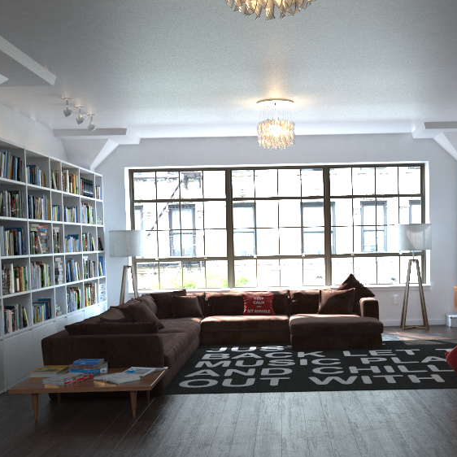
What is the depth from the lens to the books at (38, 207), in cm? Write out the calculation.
Edge pixels: (37, 196), (39, 219)
True size across the view ~ 26.2 cm
Apparent size = sqrt((39 - 37)**2 + (219 - 196)**2) = 23 px
Focal length ~ 720 px
Depth = focal length * true size / apparent size = 720 * 26.2 / 23 = 820.2 cm
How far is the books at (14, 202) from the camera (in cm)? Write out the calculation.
Edge pixels: (14, 191), (16, 217)
True size across the view ~ 27.0 cm
Apparent size = sqrt((16 - 14)**2 + (217 - 191)**2) = 26 px
Depth = focal length * true size / apparent size = 720 * 27.0 / 26 = 747.7 cm
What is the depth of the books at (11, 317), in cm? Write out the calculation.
Edge pixels: (9, 305), (12, 332)
True size across the view ~ 27.2 cm
Apparent size = sqrt((12 - 9)**2 + (332 - 305)**2) = 27 px
Depth = focal length * true size / apparent size = 720 * 27.2 / 27 = 725.3 cm
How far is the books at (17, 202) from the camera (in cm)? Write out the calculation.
Edge pixels: (16, 191), (17, 217)
True size across the view ~ 27.5 cm
Apparent size = sqrt((17 - 16)**2 + (217 - 191)**2) = 26 px
Depth = focal length * true size / apparent size = 720 * 27.5 / 26 = 761.5 cm
